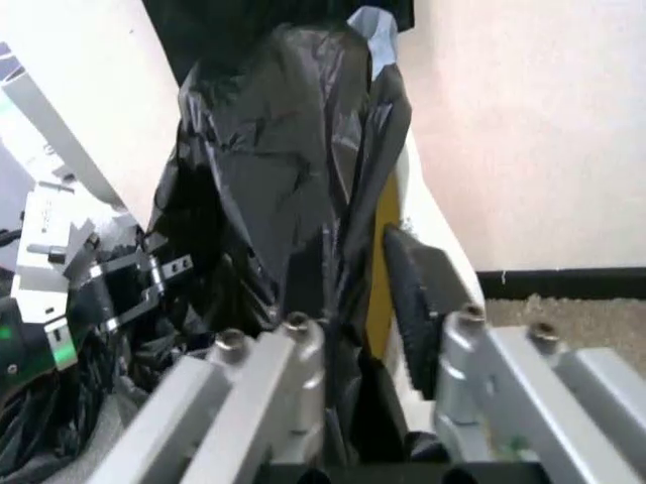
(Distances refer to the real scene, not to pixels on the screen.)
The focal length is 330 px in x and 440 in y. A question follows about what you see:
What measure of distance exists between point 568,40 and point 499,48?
0.210 feet

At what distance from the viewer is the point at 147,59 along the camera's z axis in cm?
50.6

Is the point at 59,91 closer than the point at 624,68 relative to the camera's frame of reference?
No

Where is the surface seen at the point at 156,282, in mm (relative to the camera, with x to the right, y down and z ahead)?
(-132, 23, 265)

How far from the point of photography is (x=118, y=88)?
0.557m

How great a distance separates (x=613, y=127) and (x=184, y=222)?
471 mm

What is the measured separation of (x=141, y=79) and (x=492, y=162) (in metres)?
0.549

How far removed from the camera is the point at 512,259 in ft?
1.766

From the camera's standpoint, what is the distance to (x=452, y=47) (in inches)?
14.64

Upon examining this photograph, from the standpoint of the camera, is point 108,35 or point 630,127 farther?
point 108,35

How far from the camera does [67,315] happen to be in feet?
0.790

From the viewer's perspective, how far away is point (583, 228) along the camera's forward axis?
461 millimetres

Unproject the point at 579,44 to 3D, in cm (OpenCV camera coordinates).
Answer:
(27.0, -15.5, 33.1)

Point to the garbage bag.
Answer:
(272, 170)

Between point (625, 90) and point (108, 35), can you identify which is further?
point (108, 35)

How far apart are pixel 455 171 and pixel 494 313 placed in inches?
9.29

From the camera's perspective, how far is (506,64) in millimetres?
364

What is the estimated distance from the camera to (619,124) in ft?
1.192
